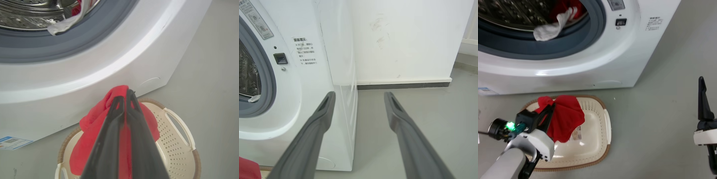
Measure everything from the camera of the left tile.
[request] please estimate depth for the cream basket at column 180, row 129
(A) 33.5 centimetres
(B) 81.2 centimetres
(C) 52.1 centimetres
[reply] A
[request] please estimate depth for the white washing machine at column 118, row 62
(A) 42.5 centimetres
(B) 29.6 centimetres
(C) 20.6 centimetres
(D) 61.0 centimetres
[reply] B
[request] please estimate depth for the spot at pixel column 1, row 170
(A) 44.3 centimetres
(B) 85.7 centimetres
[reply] A
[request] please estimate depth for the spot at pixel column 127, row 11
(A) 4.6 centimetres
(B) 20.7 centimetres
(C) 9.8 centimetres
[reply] B
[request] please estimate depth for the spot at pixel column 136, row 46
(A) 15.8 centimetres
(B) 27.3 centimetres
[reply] B
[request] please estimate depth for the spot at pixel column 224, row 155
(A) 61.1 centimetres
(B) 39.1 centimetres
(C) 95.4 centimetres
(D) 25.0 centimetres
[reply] B
